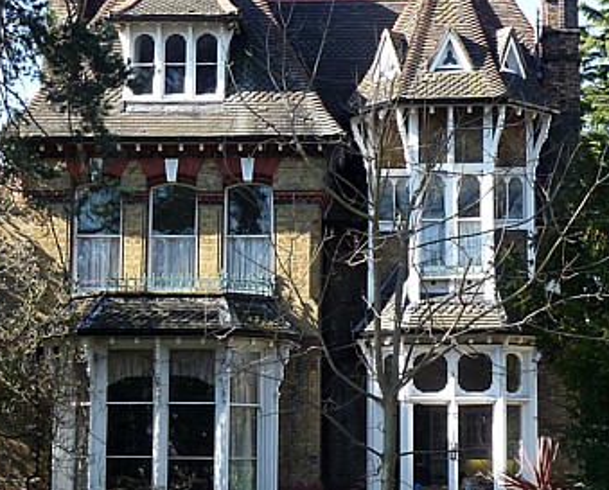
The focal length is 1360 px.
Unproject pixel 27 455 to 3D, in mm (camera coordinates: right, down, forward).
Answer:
(-4725, 3590, 23141)

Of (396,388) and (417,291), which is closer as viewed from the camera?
(396,388)

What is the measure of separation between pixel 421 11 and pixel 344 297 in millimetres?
5468

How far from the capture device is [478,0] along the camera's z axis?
85.9ft

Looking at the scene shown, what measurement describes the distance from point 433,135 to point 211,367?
217 inches

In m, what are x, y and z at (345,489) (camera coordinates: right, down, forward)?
(0.72, 4.24, 23.56)

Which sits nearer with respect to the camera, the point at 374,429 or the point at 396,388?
the point at 396,388

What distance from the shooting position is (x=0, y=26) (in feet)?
62.2

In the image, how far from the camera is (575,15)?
85.0ft

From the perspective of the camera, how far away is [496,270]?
21.2 metres

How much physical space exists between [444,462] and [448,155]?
520cm

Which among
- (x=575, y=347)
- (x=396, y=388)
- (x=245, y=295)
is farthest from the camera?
(x=245, y=295)

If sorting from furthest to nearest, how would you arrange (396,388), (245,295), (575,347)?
(245,295) > (575,347) > (396,388)

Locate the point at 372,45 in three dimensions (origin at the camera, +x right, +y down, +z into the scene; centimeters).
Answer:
(134, -391, 2663)

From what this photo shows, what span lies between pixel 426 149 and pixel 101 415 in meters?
6.95

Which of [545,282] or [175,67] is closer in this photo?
[545,282]

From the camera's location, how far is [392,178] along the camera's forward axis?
77.2 feet

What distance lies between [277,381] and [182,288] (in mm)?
2328

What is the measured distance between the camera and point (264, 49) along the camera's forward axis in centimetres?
2492

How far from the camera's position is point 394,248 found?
23889 mm

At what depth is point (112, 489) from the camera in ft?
72.1

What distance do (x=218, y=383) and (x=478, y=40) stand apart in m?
7.71

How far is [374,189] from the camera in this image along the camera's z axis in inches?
679
